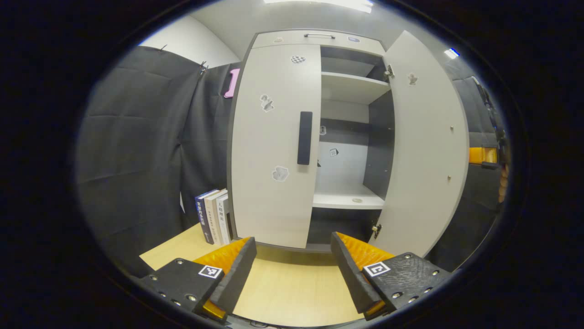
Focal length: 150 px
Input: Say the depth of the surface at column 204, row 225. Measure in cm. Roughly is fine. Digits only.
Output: 52
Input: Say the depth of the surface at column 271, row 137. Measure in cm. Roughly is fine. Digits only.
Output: 40
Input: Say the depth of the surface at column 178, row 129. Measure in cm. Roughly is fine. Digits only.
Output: 83
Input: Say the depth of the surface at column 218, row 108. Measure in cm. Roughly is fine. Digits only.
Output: 90
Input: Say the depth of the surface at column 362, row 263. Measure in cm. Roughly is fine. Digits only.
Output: 8
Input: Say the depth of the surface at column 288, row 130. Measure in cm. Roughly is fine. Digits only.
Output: 39
